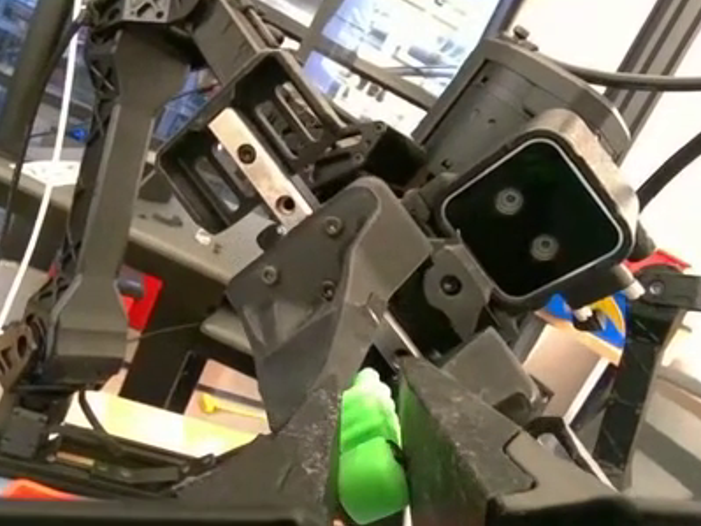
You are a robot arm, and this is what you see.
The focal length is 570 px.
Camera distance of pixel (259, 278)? It's 17.2 cm away.
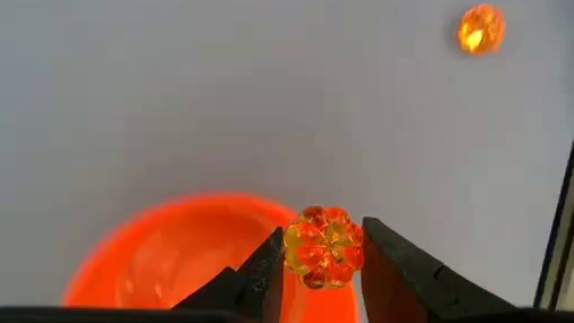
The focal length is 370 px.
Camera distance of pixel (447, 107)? It's 20.3 cm away.
